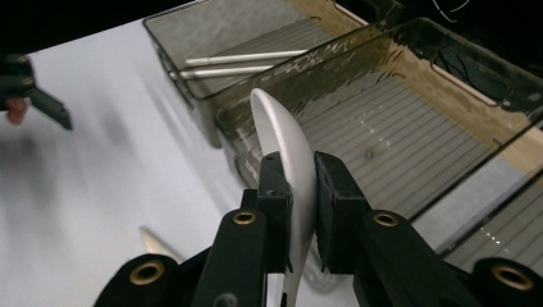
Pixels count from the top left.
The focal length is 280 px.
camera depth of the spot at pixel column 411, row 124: 31 centimeters
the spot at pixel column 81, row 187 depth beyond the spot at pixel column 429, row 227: 4 centimeters
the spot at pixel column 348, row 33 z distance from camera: 28 centimeters
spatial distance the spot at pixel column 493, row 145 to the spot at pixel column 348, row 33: 19 centimeters
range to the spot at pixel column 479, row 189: 26 centimeters
